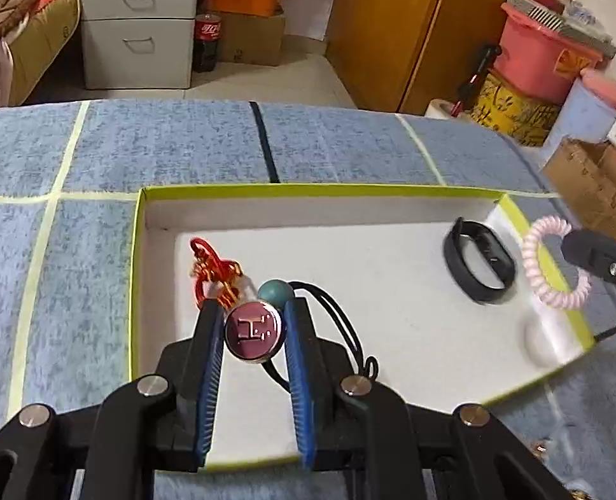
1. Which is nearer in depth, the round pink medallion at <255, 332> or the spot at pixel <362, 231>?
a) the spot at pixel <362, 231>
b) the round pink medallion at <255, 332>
b
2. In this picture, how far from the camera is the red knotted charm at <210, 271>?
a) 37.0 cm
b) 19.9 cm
b
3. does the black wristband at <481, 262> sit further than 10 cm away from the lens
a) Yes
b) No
a
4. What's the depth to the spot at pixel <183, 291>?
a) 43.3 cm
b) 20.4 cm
b
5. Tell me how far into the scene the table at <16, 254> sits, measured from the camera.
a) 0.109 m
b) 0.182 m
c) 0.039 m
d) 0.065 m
b
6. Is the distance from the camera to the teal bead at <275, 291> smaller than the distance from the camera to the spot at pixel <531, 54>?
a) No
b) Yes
b
